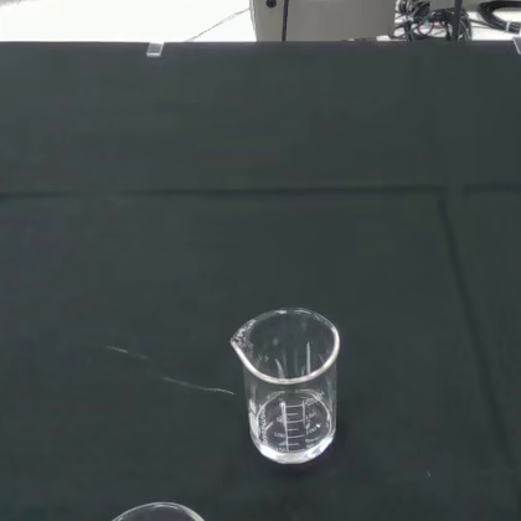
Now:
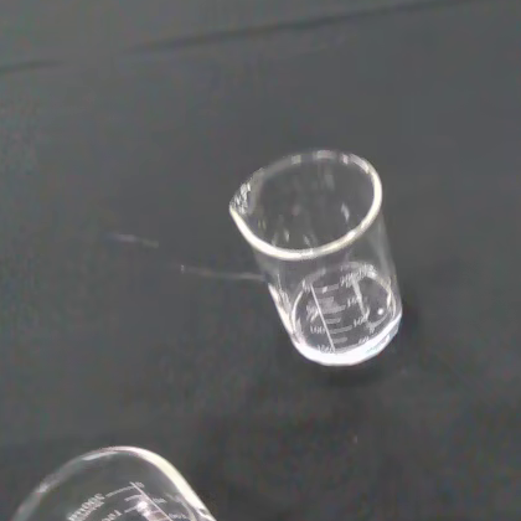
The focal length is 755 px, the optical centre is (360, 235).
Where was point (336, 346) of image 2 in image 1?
[290, 449]
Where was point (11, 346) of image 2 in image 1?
[31, 428]
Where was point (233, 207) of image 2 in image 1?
[234, 341]
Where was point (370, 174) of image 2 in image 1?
[332, 328]
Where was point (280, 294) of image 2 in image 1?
[254, 406]
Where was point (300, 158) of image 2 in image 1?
[285, 310]
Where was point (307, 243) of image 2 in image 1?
[280, 372]
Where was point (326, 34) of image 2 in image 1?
[288, 203]
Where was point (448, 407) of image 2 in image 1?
[365, 498]
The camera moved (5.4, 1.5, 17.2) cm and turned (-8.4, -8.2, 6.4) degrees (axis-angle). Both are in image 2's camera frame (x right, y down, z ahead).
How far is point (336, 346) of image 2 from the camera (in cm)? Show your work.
Match in image 1: (290, 449)
Lens distortion: small
Corrected for the turn = (290, 449) rotated by (8.4, 8.2, -6.4) degrees = (416, 334)
Parallax in x = 416 − 336 = 80 px
Pixels from centre = 416 − 360 = 56 px
Depth = (focal length × move right − pixels from centre × move ahead) ÷ parallax = (755 × 5.4 − 56 × 17.2) ÷ 80 = (4077 − 963.2) ÷ 80 = 3113.8 ÷ 80 = 38.9 cm
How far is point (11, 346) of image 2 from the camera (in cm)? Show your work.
Match in image 1: (31, 428)
Lens distortion: small
Corrected for the turn = (31, 428) rotated by (8.4, 8.2, -6.4) degrees = (175, 334)
Parallax in x = 175 − 11 = 164 px
Pixels from centre = 175 − 360 = -185 px
Depth = (focal length × move right − pixels from centre × move ahead) ÷ parallax = (755 × 5.4 − (-185) × 17.2) ÷ 164 = (4077 − (-3182)) ÷ 164 = 7259 ÷ 164 = 44.3 cm
